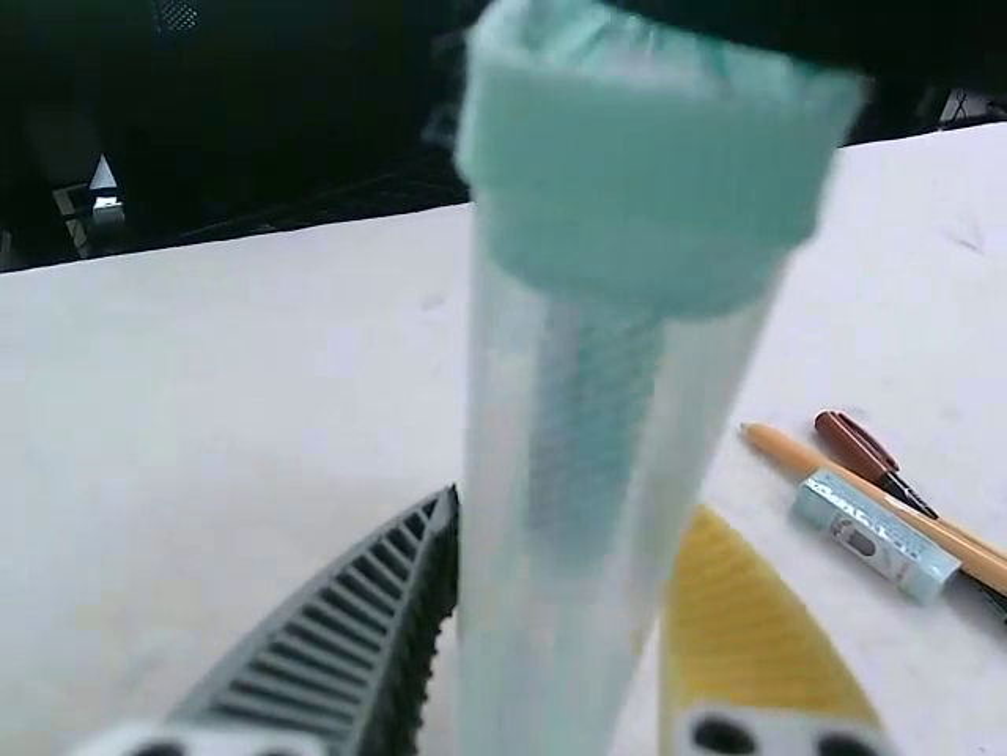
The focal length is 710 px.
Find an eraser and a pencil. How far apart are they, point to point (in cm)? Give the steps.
Eraser: at (829, 504), depth ≈ 29.3 cm
Pencil: at (984, 563), depth ≈ 27.0 cm
Offset across the image ≈ 5.2 cm
Depth offset = 29.3 − 27.0 = 2.3 cm
Straight-line distance = √(offset across the image² + depth offset²) = √(5.2² + 2.3²) = 5.7 cm
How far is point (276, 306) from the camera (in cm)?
42.4
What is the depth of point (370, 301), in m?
0.428
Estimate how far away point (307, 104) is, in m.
0.668
